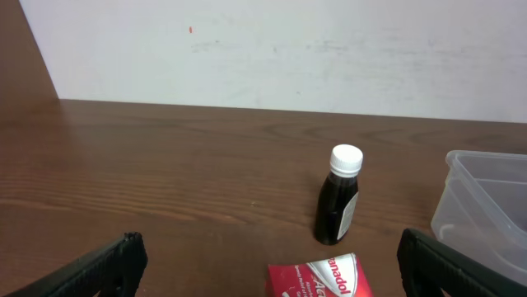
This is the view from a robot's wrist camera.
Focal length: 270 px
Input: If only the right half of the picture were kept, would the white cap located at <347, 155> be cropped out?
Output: No.
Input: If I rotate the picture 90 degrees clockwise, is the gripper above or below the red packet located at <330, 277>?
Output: Above.
